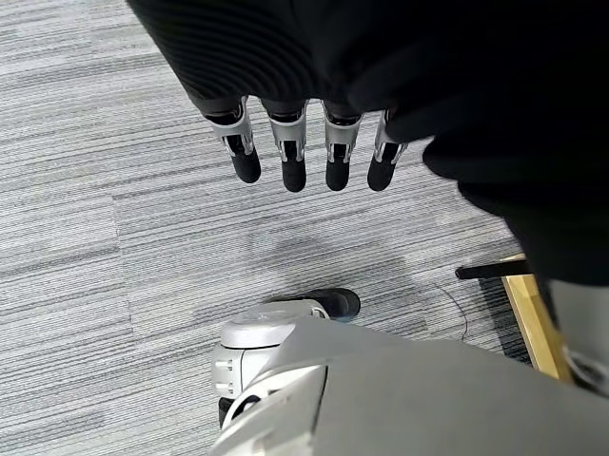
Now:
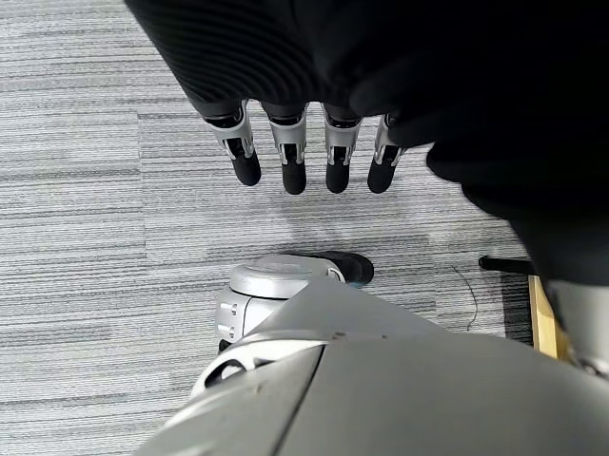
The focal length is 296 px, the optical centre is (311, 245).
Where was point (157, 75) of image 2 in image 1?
[128, 159]
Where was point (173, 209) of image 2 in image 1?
[156, 278]
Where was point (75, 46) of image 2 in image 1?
[47, 145]
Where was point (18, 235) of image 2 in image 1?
[2, 332]
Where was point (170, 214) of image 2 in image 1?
[153, 283]
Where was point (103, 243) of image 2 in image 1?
[88, 326]
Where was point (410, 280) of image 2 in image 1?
[397, 304]
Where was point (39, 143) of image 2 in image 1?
[18, 239]
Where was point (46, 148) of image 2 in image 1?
[25, 243]
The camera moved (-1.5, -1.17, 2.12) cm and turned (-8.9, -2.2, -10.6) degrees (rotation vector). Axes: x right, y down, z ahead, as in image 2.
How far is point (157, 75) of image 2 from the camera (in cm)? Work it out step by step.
Match in image 1: (128, 159)
Lens distortion: small
With the camera's turn undone = (128, 159) rotated by (8.9, 2.2, 10.6) degrees = (155, 76)
Shift in x = 155 - 157 = -2 px, too small to triangulate
Estimated depth: about 55.1 cm
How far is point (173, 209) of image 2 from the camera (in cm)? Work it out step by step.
Match in image 1: (156, 278)
Lens distortion: small
With the camera's turn undone = (156, 278) rotated by (8.9, 2.2, 10.6) degrees = (171, 204)
Shift in y = 204 - 209 = -5 px, too small to triangulate
Estimated depth: about 54.3 cm
